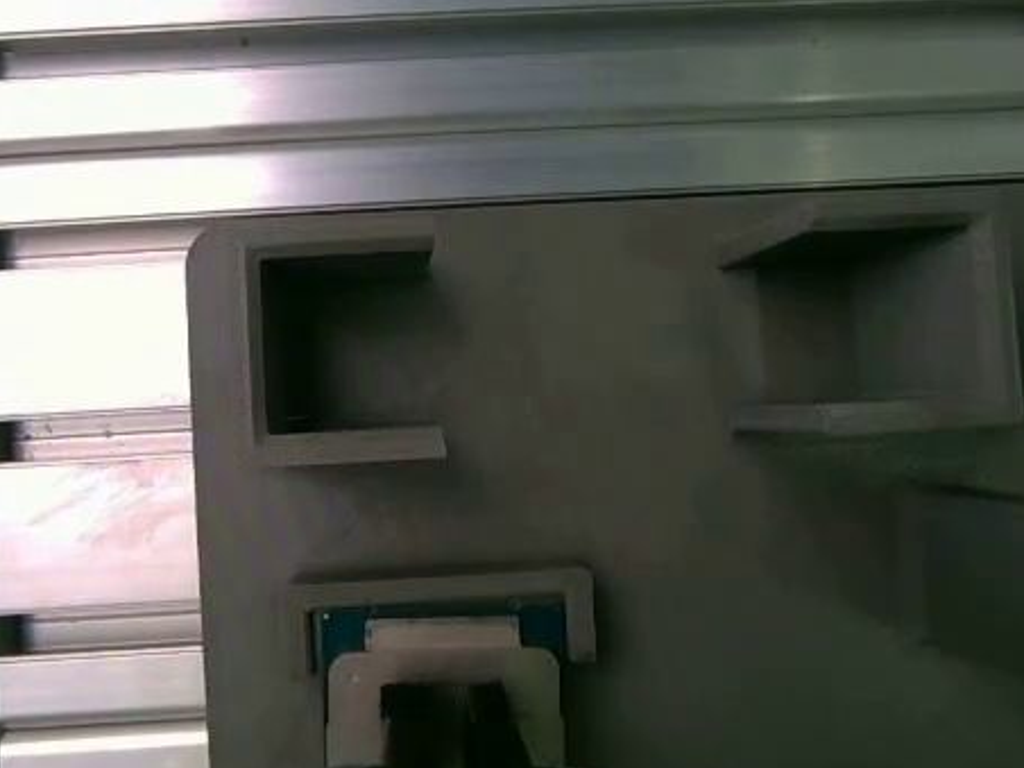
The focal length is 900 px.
The range from the camera to the grey moulded fixture at [877, 316] is seventeen centimetres.
Edge to edge, the grey moulded fixture at [877, 316] spans five centimetres.
